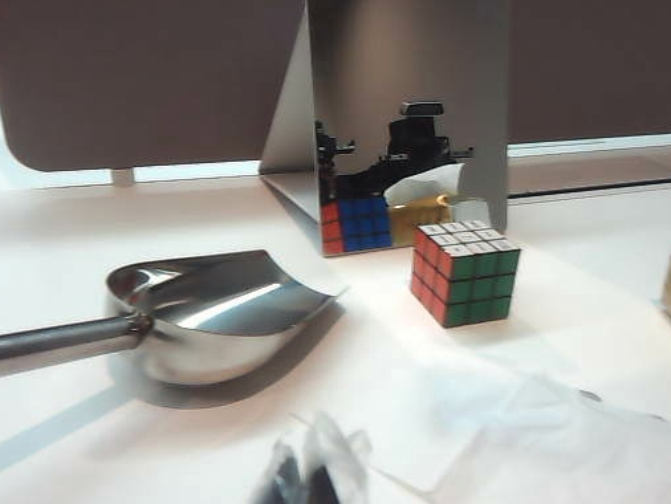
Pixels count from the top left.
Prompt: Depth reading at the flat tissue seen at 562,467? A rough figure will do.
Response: approximately 32 centimetres

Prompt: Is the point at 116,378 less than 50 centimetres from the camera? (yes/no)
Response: yes

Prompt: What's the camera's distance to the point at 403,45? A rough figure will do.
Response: approximately 52 centimetres

